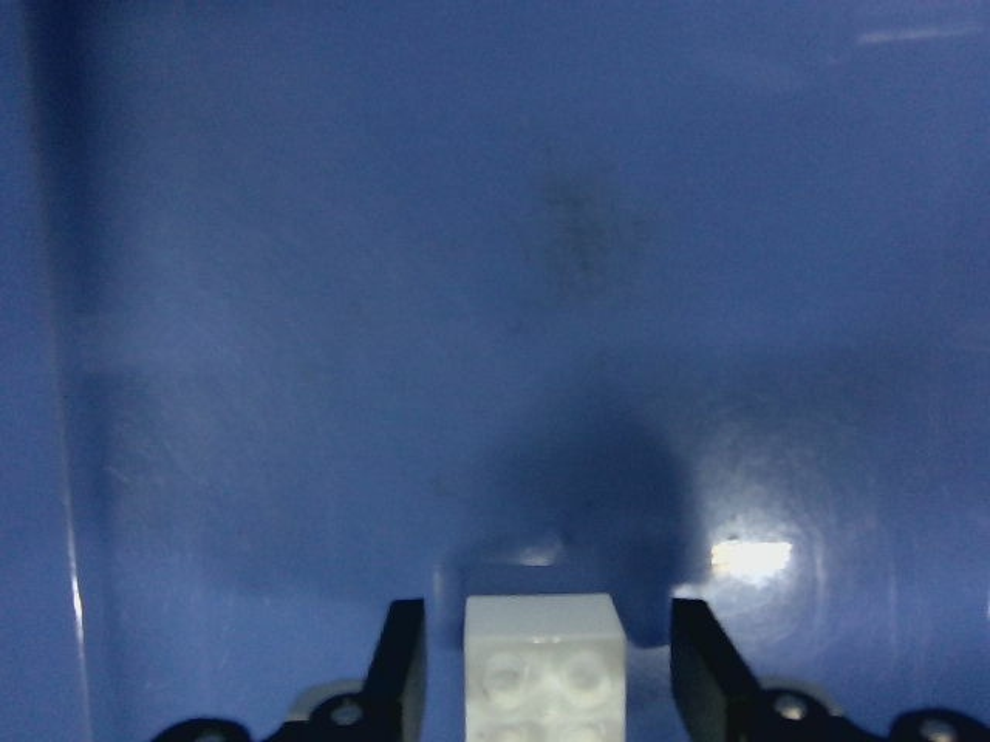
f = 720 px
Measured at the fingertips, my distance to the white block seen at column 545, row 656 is 1.6 centimetres.
